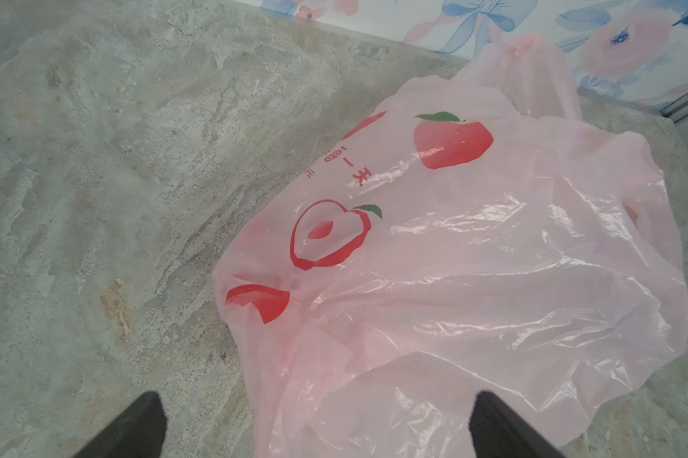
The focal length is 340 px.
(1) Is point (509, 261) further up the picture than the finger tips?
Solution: yes
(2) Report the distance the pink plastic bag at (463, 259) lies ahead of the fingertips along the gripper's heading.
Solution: 133 mm
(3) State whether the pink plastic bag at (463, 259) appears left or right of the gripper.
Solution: right
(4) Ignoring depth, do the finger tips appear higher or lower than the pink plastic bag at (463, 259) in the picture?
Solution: lower
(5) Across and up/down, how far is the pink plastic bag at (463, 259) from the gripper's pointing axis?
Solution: 97 mm to the right, 46 mm down
